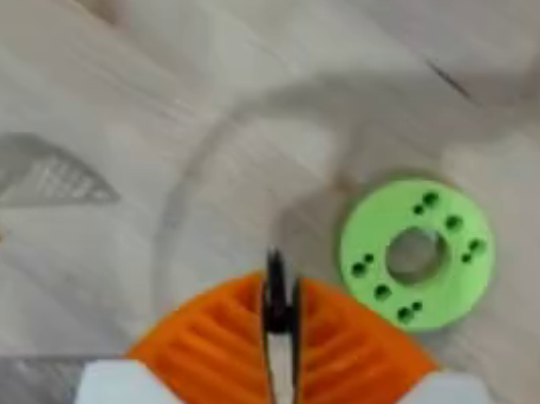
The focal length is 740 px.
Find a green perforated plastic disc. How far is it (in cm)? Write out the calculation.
Position in the image: (415, 208)
Opposite edges: (353, 209), (481, 294)
Span in the image = sqrt((481 - 353)^2 + (294 - 209)^2) = 154 px
Actual span: about 9.0 cm
Distance from the camera = focal length * actual span / span in the image = 740 * 9.0 / 154 = 43.2 cm
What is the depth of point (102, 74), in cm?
43.7
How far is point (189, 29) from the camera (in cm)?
43.1
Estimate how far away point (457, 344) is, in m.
0.461
